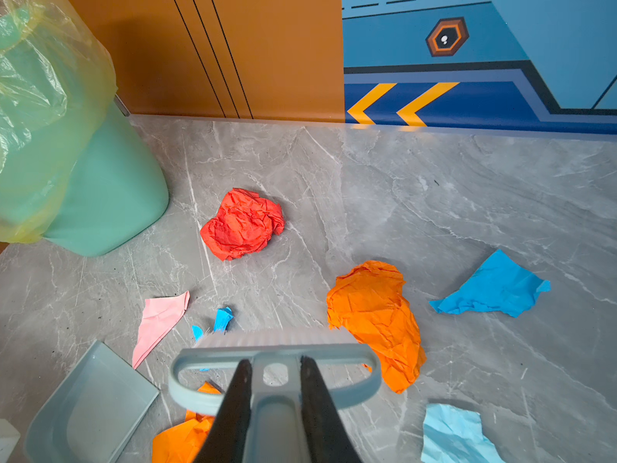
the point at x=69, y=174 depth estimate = 10.8 inches
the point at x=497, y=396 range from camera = 10.1 inches
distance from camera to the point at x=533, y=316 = 11.2 inches
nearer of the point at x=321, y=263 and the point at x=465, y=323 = The point at x=465, y=323
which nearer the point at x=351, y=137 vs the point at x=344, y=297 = The point at x=344, y=297
